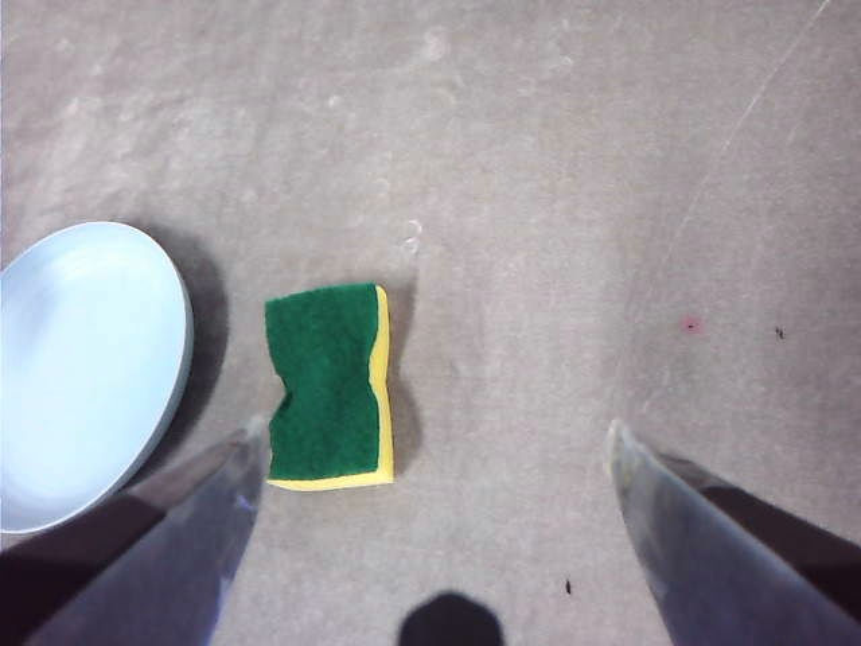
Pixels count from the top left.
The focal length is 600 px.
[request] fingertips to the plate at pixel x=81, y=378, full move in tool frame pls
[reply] Left 9.1 in, down 4.1 in, forward 9.4 in
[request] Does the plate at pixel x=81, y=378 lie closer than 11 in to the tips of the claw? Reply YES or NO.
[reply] NO
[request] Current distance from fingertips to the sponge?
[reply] Approximately 7.1 in
